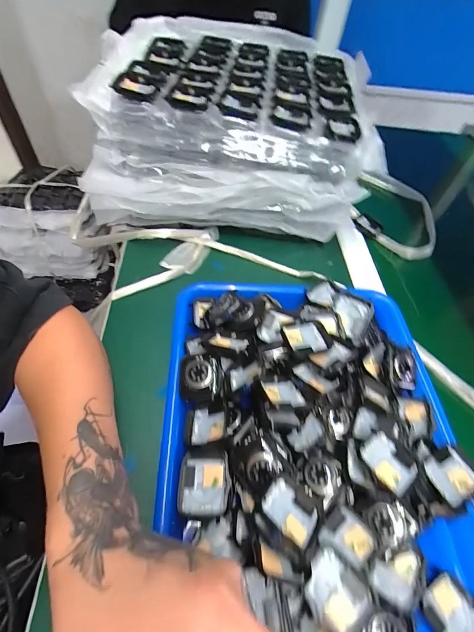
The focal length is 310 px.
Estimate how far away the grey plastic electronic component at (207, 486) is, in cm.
23.9
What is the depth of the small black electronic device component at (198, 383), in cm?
27.9
